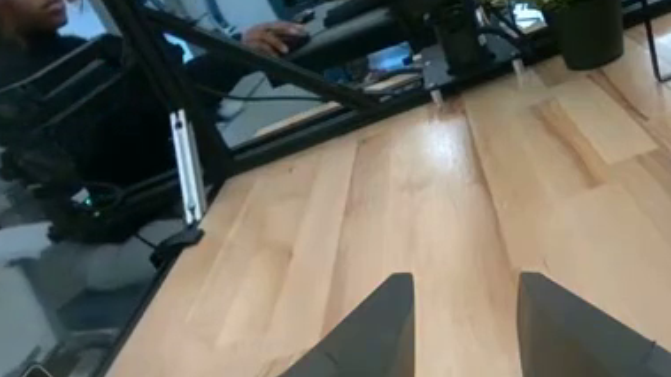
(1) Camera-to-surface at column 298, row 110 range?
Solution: Close to 34.9 inches.
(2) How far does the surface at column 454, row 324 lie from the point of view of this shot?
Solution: 13.7 inches from the camera.
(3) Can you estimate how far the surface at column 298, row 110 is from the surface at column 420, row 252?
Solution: Just about 19.4 inches.
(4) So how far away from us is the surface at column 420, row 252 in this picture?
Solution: Estimated at 17.3 inches.
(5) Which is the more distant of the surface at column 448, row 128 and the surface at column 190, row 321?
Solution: The surface at column 448, row 128 is deeper.
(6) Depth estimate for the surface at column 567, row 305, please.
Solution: 3.4 inches.
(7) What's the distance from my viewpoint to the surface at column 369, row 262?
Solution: Maybe 18.0 inches.
